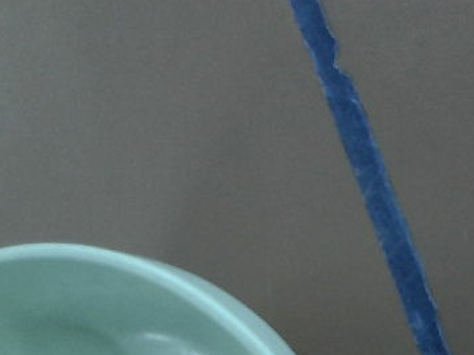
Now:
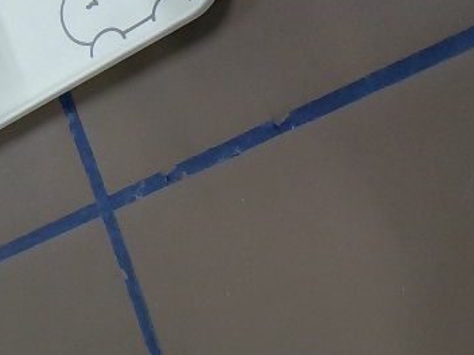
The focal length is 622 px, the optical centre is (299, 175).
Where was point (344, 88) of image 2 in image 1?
out of view
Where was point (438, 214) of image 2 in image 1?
out of view
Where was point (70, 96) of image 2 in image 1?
out of view
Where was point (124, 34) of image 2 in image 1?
out of view
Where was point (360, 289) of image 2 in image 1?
out of view
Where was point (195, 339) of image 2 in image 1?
[418, 3]
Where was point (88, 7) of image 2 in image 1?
out of view
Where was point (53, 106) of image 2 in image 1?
out of view
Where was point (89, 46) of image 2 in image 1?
out of view
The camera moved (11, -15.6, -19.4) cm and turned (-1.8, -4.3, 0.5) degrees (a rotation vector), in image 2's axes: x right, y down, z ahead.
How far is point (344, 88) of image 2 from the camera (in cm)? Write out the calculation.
In image 1: out of view, so can't triangulate
Depth ≈ 33.0 cm
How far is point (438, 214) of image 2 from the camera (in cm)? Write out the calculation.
In image 1: out of view, so can't triangulate
Depth ≈ 31.5 cm
